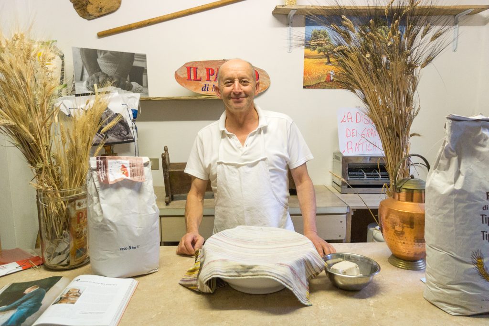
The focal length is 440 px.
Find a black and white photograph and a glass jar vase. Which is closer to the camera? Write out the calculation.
Black and white photograph: pixel (109, 70), depth: about 274.3 cm
Glass jar vase: pixel (63, 227), depth: about 141.8 cm
Depths: 141.8 < 274.3
Closer to the camera: glass jar vase
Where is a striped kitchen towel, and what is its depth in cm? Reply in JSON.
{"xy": [256, 260], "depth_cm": 121.1}
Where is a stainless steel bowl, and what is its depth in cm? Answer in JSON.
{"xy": [351, 279], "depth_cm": 124.2}
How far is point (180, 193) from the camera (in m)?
2.588
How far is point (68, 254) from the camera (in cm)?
143.8
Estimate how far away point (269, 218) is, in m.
2.007
